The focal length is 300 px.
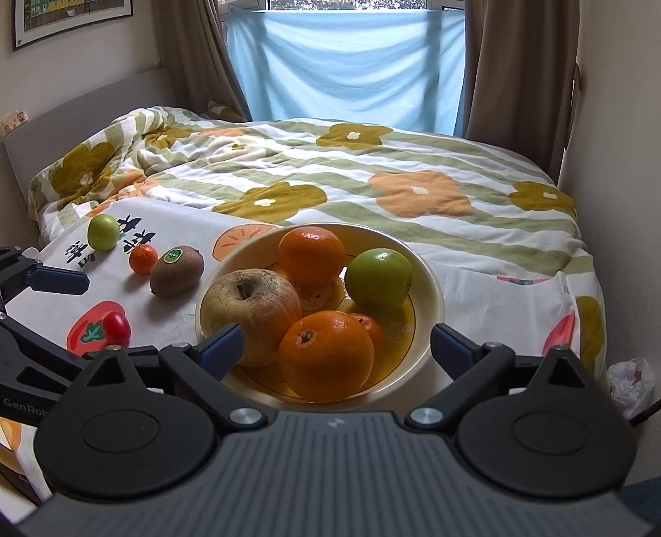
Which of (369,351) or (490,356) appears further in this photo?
(369,351)

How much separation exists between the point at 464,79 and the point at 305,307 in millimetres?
1362

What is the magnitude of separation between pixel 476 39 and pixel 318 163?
0.923 meters

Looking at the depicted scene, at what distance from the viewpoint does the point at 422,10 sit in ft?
3.491

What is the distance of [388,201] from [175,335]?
62.0 centimetres

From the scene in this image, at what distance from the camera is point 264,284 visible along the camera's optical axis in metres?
0.205

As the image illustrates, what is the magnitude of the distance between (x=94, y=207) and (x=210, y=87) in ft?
3.686

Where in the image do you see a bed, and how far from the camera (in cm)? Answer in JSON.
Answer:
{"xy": [413, 174], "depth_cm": 88.2}

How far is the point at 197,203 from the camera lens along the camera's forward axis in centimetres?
82.7

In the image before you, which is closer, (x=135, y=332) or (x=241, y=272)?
(x=241, y=272)

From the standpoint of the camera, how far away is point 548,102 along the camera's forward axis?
3.153 feet

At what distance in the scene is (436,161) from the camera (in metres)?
0.945

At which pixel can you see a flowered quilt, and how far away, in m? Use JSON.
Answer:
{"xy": [417, 198], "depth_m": 0.774}

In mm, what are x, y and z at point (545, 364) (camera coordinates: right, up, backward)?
(62, -32, -70)

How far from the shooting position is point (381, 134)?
44.23 inches

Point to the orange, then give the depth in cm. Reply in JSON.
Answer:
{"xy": [326, 355], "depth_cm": 16.0}

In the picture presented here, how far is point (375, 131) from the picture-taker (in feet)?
3.729

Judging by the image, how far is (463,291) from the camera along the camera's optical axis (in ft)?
0.932

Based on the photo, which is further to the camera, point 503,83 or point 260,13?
point 260,13

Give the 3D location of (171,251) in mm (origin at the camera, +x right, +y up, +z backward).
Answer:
(-167, 2, -286)
